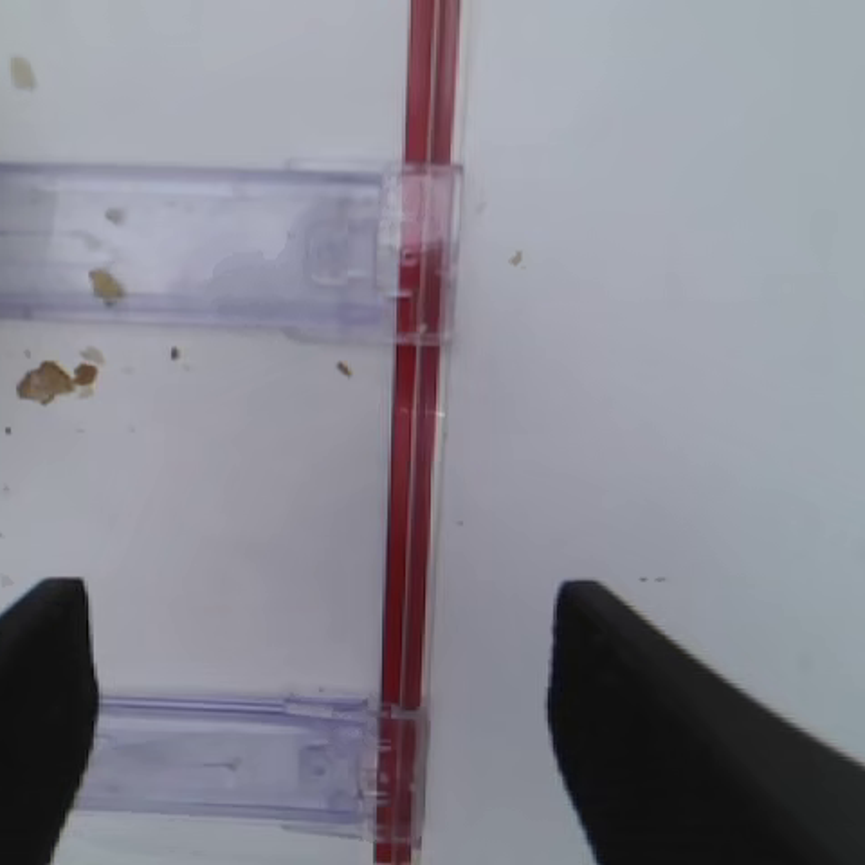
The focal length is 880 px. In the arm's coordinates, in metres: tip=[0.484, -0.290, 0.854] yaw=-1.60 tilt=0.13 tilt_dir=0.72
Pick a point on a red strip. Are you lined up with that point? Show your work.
Red strip: at (422, 361)
Spot straight below the gripper: (354, 444)
Offset right in the image ≈ 0.015 m
Offset up in the image ≈ 0.020 m
Image right, in the arm's axes = (cos(yaw), sin(yaw)) = (cos(-1.60), sin(-1.60)) = (-0.029, -1.000)
Image up, in the arm's axes = (-sin(yaw), cos(yaw)) = (1.000, -0.029)
Move = offset right × image right + offset up × image up = 0.015 × (-0.029, -1.000) + 0.020 × (1.000, -0.029) = (0.020, -0.016) m
Target = tip + move = (0.484, -0.290) + (0.020, -0.016) = (0.504, -0.306) m
Distance to move = √(0.020² + (-0.016)²) = 0.026 m
Lined up (within 0.02 m)? 0.026 ≥ 0.02, so no
